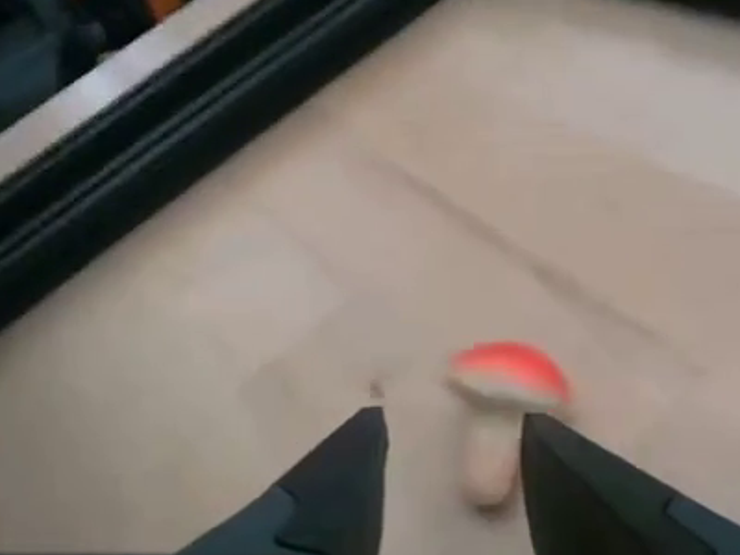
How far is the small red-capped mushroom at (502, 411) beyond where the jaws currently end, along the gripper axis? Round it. 3 cm
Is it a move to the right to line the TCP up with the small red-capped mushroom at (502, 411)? yes
